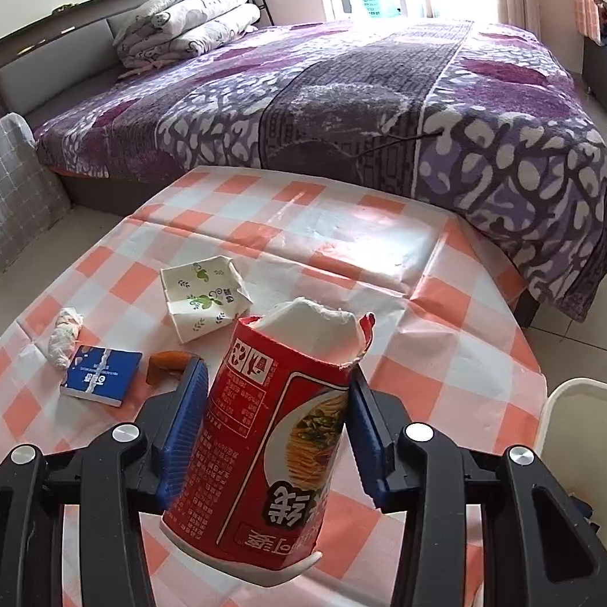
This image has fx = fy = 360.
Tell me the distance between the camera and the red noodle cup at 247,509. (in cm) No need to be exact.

around 9 cm

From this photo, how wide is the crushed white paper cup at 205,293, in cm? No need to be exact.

around 8 cm

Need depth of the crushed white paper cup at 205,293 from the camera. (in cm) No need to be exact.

around 35 cm

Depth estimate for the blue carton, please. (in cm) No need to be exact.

around 31 cm

